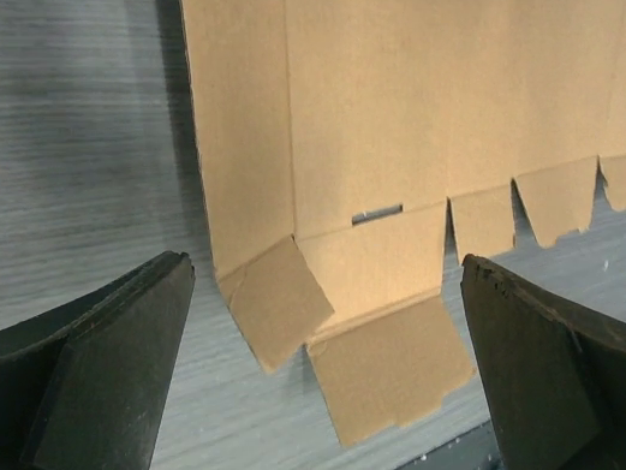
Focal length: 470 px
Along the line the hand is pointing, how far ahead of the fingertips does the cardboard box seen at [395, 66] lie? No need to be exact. Around 10 centimeters
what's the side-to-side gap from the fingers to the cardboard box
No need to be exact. Right: 3 centimeters
